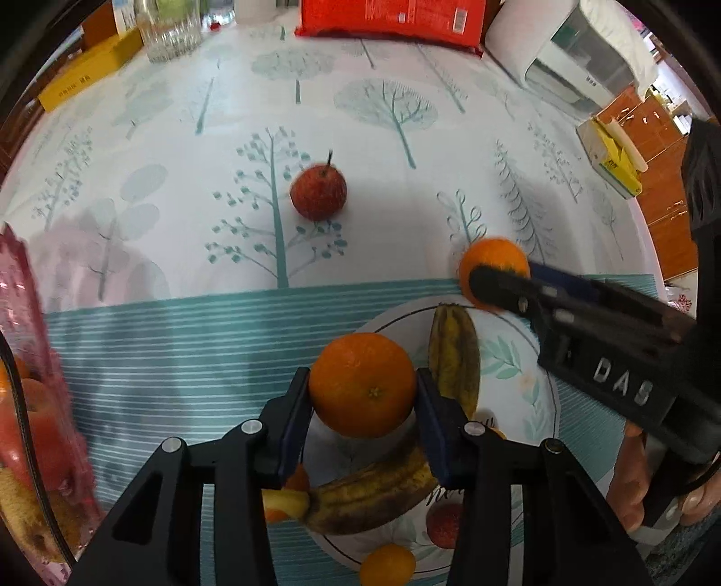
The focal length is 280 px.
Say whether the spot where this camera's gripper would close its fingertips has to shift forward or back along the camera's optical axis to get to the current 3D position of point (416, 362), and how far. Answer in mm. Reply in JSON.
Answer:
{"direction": "forward", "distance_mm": 24}

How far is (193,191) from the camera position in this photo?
0.148 metres

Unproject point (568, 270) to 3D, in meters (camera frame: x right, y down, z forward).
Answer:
(0.195, -0.033, 0.204)

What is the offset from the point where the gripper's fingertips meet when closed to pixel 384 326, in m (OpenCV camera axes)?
(0.014, -0.023, 0.025)

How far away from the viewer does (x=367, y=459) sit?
0.449 ft

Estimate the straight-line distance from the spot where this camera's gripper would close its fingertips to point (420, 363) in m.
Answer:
0.043

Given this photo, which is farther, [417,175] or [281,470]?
[417,175]

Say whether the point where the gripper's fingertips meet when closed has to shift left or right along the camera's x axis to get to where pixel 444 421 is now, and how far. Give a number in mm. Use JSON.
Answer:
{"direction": "right", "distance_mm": 28}

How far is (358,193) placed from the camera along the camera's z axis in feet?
0.560

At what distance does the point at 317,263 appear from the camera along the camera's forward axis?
0.155m

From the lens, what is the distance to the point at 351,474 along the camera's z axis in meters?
0.111

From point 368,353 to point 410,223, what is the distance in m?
0.105

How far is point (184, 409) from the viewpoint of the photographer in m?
0.122

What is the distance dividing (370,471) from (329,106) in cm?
25.4

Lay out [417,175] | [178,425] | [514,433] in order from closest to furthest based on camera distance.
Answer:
1. [178,425]
2. [514,433]
3. [417,175]

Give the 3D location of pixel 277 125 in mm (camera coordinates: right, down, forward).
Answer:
(-61, -136, 171)

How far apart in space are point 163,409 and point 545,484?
173 mm

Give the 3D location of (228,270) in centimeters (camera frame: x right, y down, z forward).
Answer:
(-7.3, -2.0, 14.3)

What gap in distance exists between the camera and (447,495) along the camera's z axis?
14.0cm

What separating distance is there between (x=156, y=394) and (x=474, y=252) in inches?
7.77

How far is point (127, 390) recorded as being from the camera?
11.4 centimetres

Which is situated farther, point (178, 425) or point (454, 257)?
point (454, 257)

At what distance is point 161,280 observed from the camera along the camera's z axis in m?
0.133

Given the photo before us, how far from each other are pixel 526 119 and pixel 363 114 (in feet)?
0.802

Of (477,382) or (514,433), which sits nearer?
(477,382)

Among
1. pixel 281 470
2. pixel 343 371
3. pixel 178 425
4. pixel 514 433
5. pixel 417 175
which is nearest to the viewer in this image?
pixel 281 470

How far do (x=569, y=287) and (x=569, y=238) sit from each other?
144 millimetres
